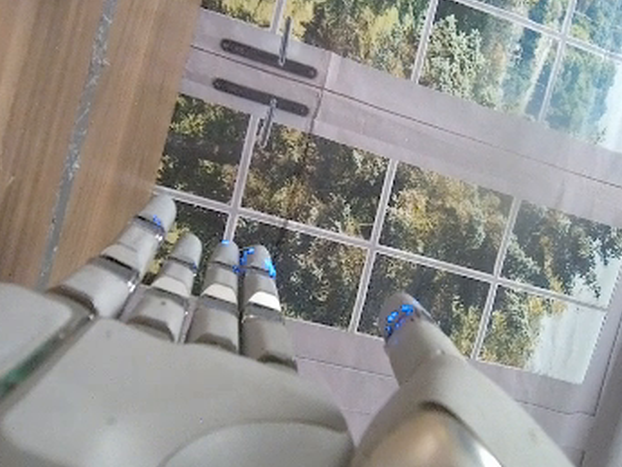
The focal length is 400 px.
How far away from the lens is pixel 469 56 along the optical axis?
56.6 centimetres

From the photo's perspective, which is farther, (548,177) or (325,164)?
(548,177)

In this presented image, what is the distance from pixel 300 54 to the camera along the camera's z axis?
0.525 metres

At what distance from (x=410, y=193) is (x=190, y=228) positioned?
300mm

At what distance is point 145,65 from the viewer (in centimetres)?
34.2

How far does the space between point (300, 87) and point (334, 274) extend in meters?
0.233

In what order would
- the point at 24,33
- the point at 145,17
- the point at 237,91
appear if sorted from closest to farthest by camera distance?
1. the point at 24,33
2. the point at 145,17
3. the point at 237,91

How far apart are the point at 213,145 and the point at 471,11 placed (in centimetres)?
38.4

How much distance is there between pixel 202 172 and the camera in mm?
512

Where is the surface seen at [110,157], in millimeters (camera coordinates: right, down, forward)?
(-158, -55, 314)

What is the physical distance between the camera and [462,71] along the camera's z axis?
566 millimetres

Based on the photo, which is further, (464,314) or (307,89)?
(464,314)

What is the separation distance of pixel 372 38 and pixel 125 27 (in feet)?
1.155

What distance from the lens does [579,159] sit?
0.605m

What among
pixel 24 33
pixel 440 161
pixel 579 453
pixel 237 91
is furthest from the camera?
pixel 579 453

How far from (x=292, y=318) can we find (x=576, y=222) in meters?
0.440

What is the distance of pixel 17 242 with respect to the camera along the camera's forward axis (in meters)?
0.204

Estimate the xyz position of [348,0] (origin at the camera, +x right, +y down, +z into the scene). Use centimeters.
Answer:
(4.8, -27.7, 53.3)

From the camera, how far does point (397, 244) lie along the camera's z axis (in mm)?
569

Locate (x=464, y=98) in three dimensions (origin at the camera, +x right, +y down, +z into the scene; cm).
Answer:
(21.0, -17.1, 56.9)

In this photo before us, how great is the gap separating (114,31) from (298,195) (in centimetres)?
30.6

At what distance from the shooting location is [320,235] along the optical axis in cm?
54.6
